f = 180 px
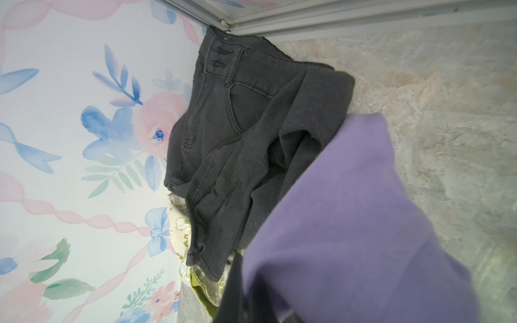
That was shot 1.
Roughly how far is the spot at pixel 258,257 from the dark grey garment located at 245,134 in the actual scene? 19.4 cm
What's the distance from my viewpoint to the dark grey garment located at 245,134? 26.5 cm
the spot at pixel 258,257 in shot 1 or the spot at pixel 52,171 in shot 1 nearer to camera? the spot at pixel 258,257 in shot 1
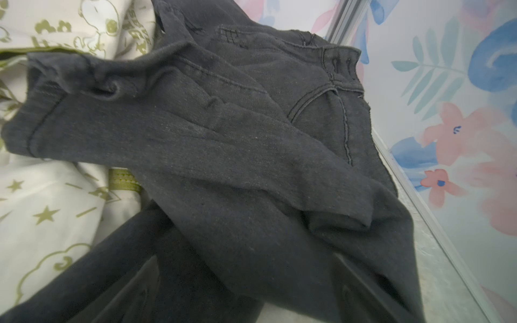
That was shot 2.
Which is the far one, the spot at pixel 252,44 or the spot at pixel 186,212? the spot at pixel 252,44
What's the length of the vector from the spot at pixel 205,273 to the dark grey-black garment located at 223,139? 9.0 cm
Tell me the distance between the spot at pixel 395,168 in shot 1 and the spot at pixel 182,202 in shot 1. 30.3 cm
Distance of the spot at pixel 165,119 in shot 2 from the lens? 13.2 cm
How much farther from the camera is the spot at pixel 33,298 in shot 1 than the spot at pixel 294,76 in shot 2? 15.1 cm
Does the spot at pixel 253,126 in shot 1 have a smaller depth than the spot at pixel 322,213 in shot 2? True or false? false
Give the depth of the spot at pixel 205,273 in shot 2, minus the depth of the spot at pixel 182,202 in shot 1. -18.7 cm
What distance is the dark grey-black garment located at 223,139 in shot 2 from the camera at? 13.3 cm
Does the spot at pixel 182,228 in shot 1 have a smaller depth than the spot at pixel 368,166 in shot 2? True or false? false
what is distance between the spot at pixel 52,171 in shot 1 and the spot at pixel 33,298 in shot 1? 25.1 cm
